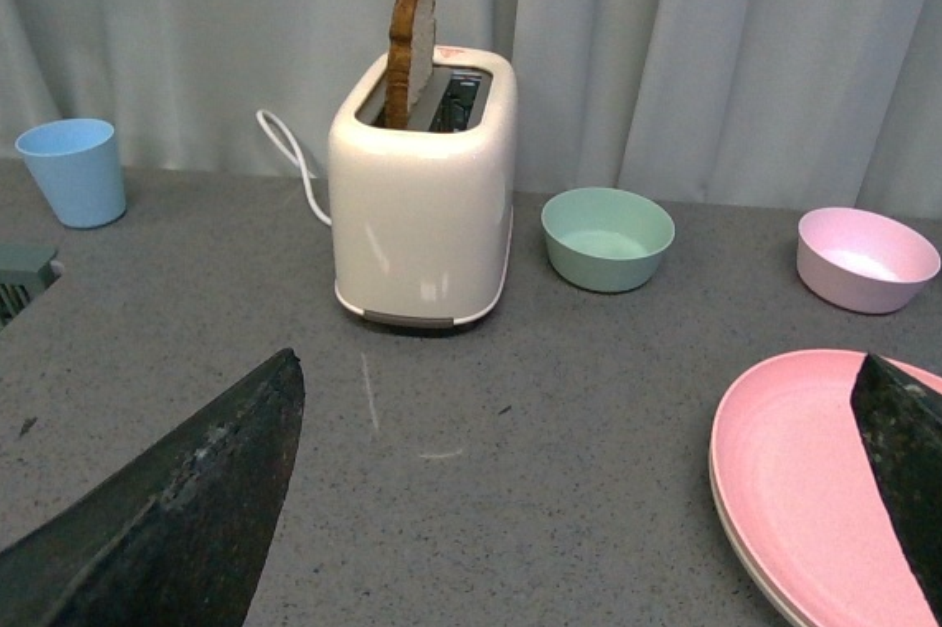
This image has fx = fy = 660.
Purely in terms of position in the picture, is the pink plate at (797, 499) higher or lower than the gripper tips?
lower

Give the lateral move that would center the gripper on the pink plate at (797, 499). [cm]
16.4 cm right

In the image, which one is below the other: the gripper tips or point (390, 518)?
point (390, 518)

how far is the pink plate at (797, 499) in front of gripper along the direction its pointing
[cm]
19.2 cm

